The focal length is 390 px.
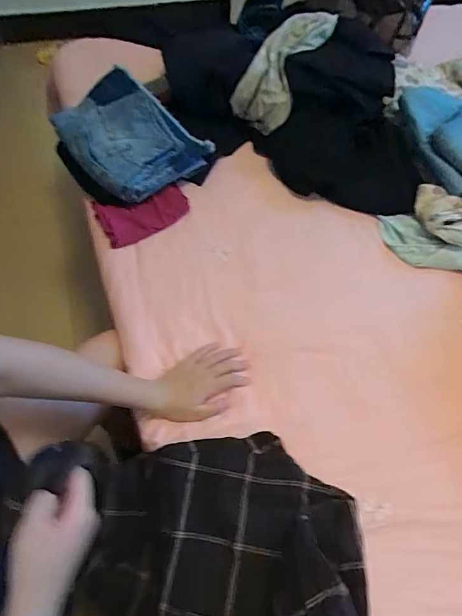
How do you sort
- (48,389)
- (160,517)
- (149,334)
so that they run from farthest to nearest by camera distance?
(149,334) → (160,517) → (48,389)

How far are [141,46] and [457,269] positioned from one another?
2.952 feet

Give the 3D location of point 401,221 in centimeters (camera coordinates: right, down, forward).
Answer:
(33.3, -16.8, 76.8)

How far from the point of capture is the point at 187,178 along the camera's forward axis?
2.534 ft

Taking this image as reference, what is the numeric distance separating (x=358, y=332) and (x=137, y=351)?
1.172 feet

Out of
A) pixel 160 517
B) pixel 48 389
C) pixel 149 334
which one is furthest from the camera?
pixel 149 334

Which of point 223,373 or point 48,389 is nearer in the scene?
point 48,389

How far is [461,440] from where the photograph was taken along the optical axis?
1.838ft

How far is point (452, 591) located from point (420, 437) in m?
0.180

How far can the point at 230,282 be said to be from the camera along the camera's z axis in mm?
680

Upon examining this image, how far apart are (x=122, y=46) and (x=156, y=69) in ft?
0.317

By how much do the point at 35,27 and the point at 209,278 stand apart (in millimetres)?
1306

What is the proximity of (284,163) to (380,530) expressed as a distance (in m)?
0.721

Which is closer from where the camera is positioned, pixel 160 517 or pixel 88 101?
pixel 160 517

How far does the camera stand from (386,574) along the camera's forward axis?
46.9 cm

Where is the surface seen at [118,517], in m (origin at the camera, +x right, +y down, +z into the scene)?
(-0.147, 0.275, 0.504)

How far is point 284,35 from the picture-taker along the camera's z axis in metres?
0.805

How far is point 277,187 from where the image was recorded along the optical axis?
811mm

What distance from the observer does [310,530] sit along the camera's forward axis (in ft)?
1.497

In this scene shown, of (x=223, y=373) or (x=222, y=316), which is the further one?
(x=222, y=316)

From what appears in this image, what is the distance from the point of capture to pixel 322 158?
2.819 feet

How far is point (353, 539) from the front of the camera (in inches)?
17.45

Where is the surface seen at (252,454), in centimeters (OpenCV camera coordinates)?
(2.8, 19.1, 50.4)
